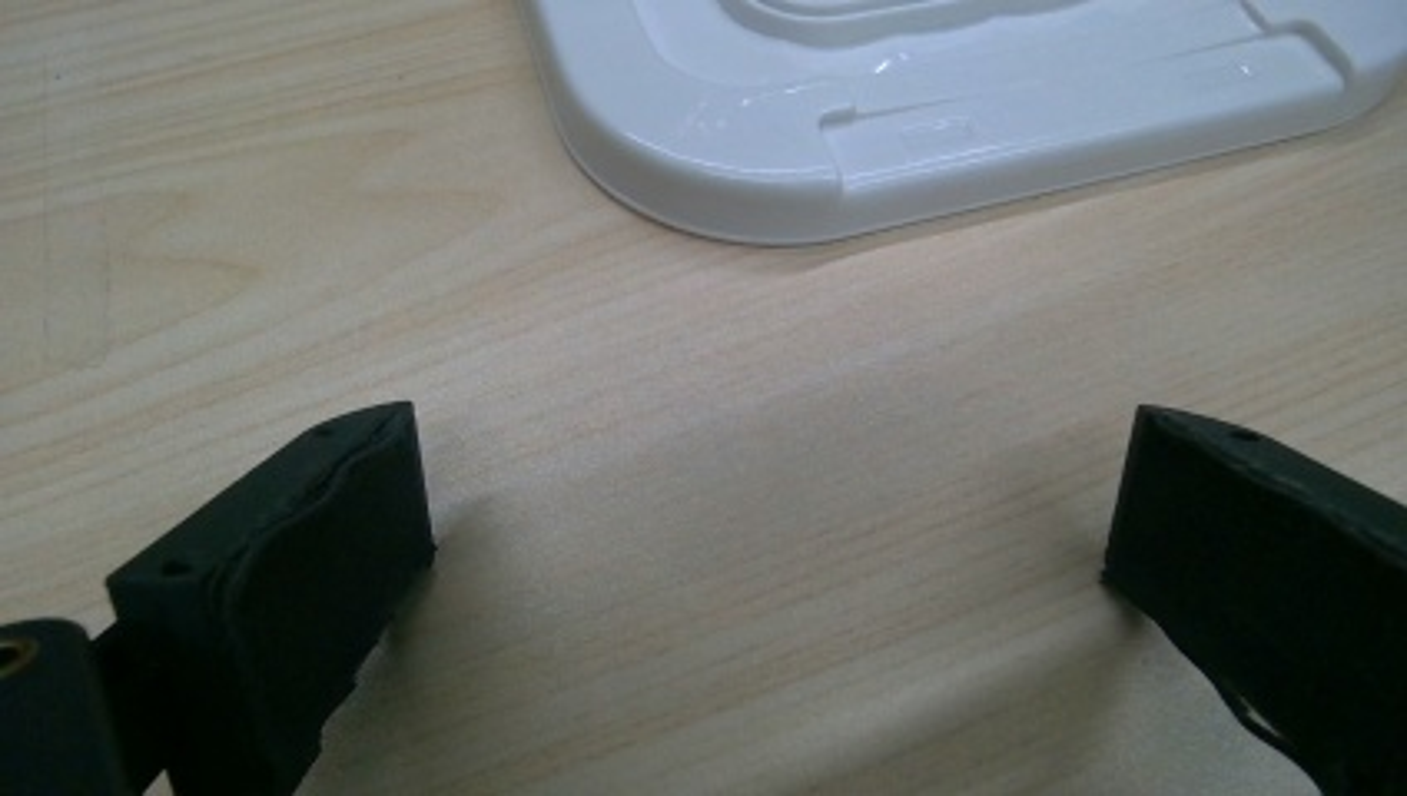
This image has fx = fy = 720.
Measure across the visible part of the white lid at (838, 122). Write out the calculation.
True size ≈ 14.1 cm
Opposite edges: (559, 122), (1342, 122)
Size in the image = 1342 - 559 = 783 px
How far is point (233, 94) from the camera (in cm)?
13.9
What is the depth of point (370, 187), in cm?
12.8
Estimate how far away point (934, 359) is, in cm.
11.1
